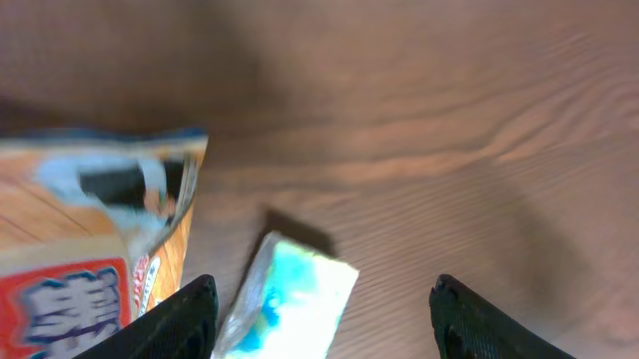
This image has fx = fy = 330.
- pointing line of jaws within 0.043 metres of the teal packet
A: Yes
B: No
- B: No
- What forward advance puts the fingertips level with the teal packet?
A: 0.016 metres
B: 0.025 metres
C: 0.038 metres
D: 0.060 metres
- C: 0.038 metres
